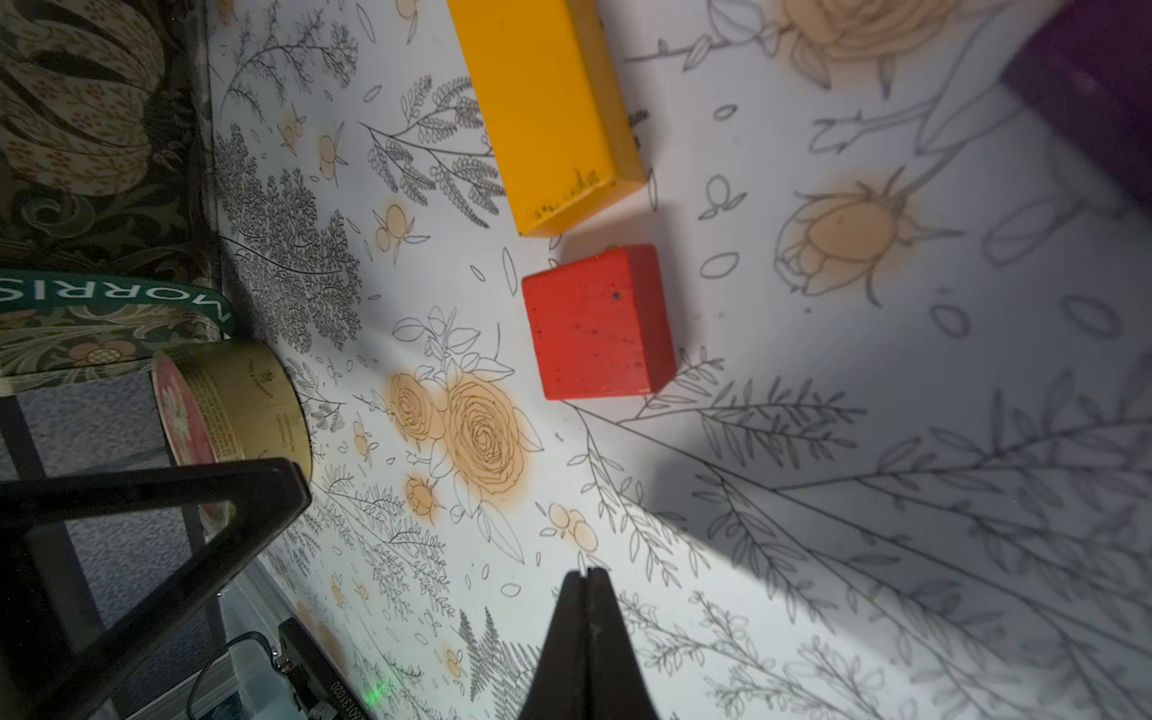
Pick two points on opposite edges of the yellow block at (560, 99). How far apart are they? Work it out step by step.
True span: about 3.1 cm
Edge pixels: (485, 122), (617, 83)
Span in the image = sqrt((617 - 485)^2 + (122 - 83)^2) = 138 px
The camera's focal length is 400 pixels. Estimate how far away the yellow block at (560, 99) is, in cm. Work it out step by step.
Depth = focal length * true span / span in the image = 400 * 3.1 / 138 = 9.0 cm
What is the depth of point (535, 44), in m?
0.085
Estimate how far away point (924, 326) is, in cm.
7.1
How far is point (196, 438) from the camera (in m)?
0.217
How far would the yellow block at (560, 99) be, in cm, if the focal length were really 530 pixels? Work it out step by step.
Depth = focal length * true span / span in the image = 530 * 3.1 / 138 = 11.9 cm
